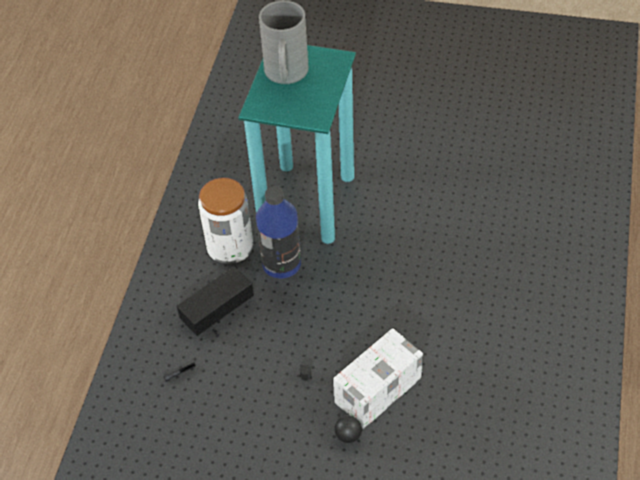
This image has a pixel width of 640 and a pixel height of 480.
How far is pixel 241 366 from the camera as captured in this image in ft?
5.945

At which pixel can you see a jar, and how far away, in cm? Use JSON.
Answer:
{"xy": [226, 220], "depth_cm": 184.2}

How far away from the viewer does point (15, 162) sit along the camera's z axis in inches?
123.46

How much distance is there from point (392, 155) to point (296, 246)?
32.2 cm

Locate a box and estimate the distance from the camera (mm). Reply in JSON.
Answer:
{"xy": [378, 377], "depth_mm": 1702}

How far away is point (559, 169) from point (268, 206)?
587 millimetres

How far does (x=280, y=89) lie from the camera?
1783mm

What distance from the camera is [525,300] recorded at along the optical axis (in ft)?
6.139

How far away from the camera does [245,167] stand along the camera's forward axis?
2.081 meters

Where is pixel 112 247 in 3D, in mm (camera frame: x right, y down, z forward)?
(-550, 20, 2934)

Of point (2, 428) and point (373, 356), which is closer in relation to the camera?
point (373, 356)

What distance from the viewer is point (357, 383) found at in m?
1.697

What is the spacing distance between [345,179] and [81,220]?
1177mm

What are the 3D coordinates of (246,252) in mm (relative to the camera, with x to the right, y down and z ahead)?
(-129, 22, 1934)

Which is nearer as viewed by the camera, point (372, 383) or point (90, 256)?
point (372, 383)

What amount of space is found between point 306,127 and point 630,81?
79.1cm

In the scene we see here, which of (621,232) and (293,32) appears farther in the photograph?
(621,232)

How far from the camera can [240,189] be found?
1856mm

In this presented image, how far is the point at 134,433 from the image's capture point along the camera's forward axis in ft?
5.720
